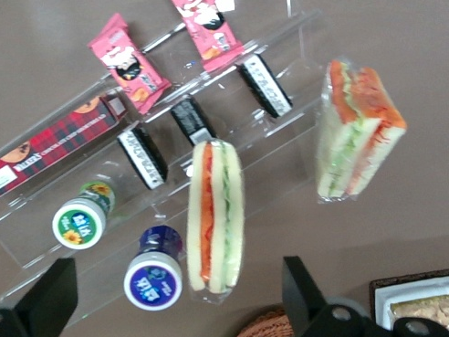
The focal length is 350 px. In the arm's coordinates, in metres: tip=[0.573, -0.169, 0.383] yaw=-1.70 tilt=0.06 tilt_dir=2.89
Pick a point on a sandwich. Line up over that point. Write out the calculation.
Sandwich: pixel (214, 214)
Going straight down, the gripper lands at: (198, 149)
Gap right in the image ≈ 0.016 m
Gap up in the image ≈ -0.054 m
Image right, in the arm's axes = (cos(yaw), sin(yaw)) = (cos(-1.70), sin(-1.70)) = (-0.129, -0.992)
Image up, in the arm's axes = (-sin(yaw), cos(yaw)) = (0.992, -0.129)
Move = gap right · image right + gap up · image up = 0.016 · (-0.129, -0.992) + (-0.054) · (0.992, -0.129) = (-0.056, -0.009) m
New position = tip + move = (0.573, -0.169) + (-0.056, -0.009) = (0.517, -0.178) m
Distance to move = √((-0.056)² + (-0.009)²) = 0.057 m
Lined up before the move (within 0.02 m)? 0.057 ≥ 0.02, so no
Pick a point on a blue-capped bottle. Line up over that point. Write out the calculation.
Blue-capped bottle: pixel (153, 278)
Going straight down, the gripper lands at: (198, 149)
Gap right in the image ≈ -0.044 m
Gap up in the image ≈ -0.112 m
Image right, in the arm's axes = (cos(yaw), sin(yaw)) = (cos(-1.70), sin(-1.70)) = (-0.129, -0.992)
Image up, in the arm's axes = (-sin(yaw), cos(yaw)) = (0.992, -0.129)
Move = gap right · image right + gap up · image up = -0.044 · (-0.129, -0.992) + (-0.112) · (0.992, -0.129) = (-0.105, 0.058) m
New position = tip + move = (0.573, -0.169) + (-0.105, 0.058) = (0.468, -0.111) m
Distance to move = √((-0.105)² + 0.058²) = 0.120 m
Lined up before the move (within 0.02 m)? 0.120 ≥ 0.02, so no
